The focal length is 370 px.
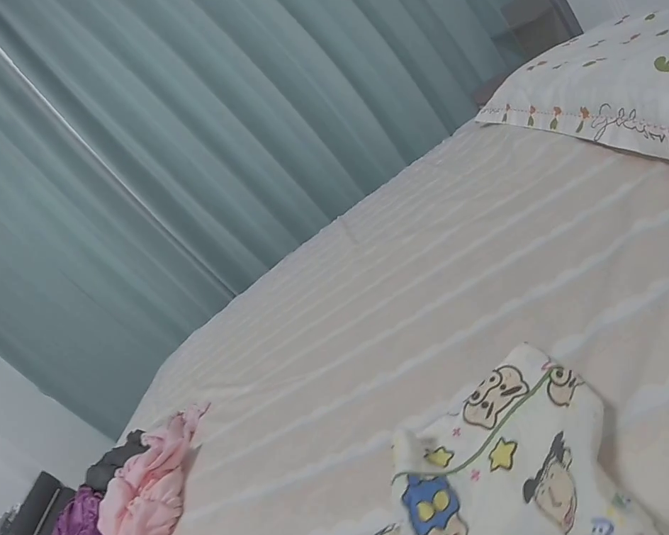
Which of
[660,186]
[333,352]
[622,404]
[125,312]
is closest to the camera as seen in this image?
[622,404]

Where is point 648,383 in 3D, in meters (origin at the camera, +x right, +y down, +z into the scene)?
(0.186, 0.057, 0.163)

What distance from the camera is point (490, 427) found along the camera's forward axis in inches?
8.38

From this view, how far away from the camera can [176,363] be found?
1270mm

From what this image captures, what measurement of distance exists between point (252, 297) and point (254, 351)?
458 mm

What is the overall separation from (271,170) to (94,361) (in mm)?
1526

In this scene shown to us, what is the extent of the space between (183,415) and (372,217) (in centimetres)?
62.6

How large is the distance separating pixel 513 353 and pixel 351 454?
0.166 m

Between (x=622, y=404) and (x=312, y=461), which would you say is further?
(x=312, y=461)

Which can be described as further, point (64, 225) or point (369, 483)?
point (64, 225)

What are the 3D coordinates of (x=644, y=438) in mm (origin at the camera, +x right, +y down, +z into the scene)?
(168, 82, 140)

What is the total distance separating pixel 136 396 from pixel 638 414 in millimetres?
2445

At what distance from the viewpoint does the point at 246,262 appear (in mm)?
1644

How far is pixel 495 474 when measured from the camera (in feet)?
0.602

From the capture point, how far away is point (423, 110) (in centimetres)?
137.4

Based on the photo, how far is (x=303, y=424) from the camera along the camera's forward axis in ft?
1.273

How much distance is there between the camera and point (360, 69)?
1.333 m

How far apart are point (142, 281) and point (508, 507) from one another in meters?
1.861

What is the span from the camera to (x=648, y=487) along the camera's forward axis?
12.0 cm

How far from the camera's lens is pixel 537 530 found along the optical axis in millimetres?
137

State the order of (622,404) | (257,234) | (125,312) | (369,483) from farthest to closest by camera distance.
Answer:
(125,312), (257,234), (369,483), (622,404)

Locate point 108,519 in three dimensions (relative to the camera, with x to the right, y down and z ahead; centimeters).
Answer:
(-35.5, 34.7, 41.8)

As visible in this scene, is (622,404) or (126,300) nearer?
(622,404)
